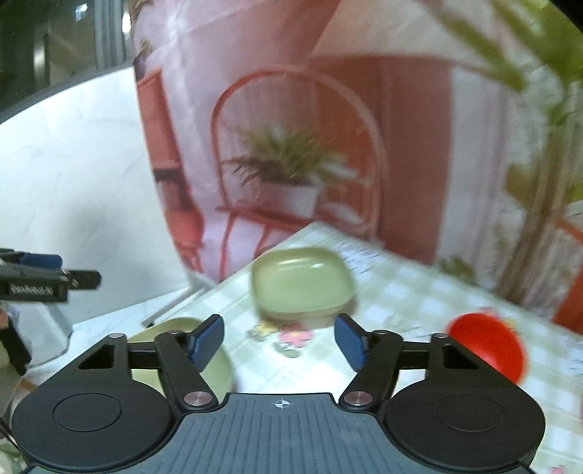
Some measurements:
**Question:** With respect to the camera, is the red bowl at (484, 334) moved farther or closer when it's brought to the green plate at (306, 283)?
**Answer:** farther

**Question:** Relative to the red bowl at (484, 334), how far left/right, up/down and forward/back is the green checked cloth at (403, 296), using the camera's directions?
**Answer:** left: 7.0 cm; up: 3.7 cm; forward: 11.7 cm

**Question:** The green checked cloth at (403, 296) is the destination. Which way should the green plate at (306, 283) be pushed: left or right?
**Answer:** right

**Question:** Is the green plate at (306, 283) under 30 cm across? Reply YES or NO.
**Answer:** YES

